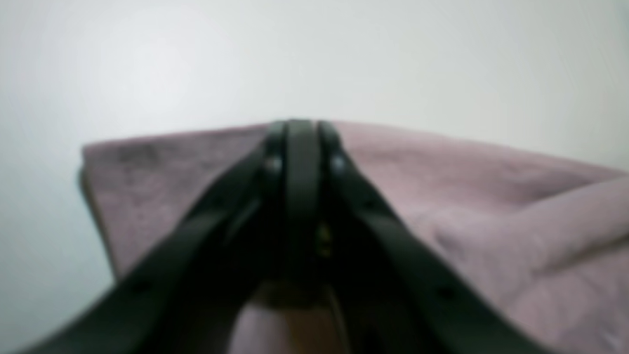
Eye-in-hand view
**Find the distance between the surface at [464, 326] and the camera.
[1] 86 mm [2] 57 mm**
2

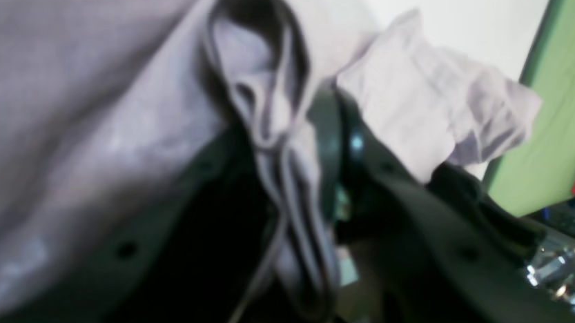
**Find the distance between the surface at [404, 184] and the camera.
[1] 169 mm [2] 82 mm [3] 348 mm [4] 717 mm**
2

